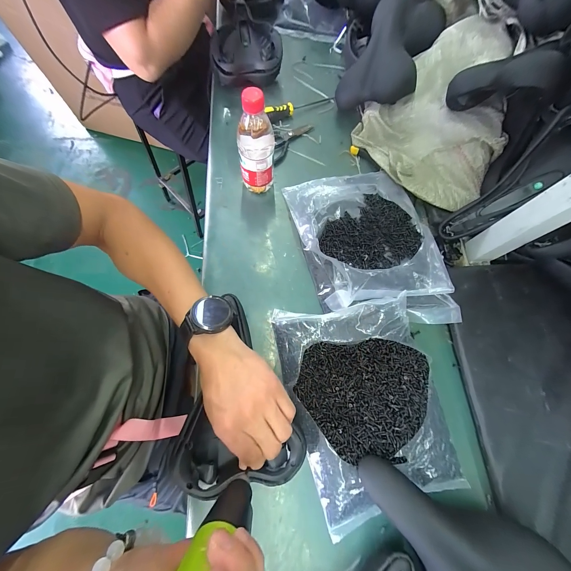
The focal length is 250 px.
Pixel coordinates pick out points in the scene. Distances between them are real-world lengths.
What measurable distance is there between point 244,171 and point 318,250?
20.5cm

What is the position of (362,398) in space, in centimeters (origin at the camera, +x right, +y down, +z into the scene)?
(11.5, 16.9, 37.3)

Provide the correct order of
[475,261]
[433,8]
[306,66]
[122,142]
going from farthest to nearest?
[122,142] → [306,66] → [433,8] → [475,261]

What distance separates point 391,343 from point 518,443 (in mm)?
220

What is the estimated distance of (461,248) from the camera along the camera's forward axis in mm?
478

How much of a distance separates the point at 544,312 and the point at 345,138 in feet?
1.677

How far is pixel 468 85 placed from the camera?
1.436 ft

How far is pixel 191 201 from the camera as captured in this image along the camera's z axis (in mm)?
1092

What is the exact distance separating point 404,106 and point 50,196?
63.9cm

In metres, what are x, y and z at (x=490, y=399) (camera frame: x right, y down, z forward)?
(0.320, 0.178, 0.387)

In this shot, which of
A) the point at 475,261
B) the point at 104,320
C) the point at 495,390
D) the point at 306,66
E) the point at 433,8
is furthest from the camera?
the point at 306,66

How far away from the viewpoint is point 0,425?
24.5 centimetres

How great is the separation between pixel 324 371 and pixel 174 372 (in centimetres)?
37.2

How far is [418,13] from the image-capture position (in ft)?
1.762

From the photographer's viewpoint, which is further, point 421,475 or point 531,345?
point 531,345

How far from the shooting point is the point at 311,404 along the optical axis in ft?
1.207

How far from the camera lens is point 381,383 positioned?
0.378 meters

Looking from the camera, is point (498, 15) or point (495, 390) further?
point (498, 15)

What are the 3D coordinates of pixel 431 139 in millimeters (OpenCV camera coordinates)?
(311, -311, 529)

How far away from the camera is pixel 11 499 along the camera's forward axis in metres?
0.242

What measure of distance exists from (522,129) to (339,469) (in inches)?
26.44

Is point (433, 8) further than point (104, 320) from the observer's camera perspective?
Yes

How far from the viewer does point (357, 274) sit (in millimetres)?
380
